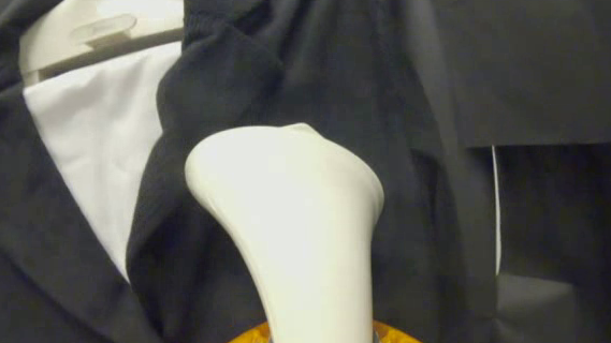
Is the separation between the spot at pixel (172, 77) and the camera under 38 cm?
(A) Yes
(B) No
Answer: A
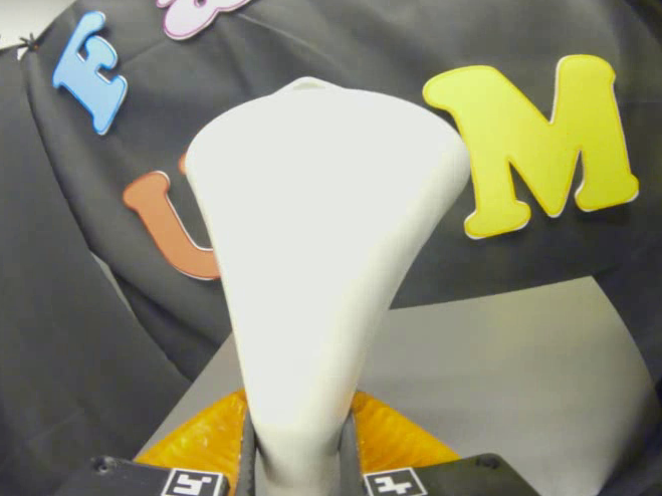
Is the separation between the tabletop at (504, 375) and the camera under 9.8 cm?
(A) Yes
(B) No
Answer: B
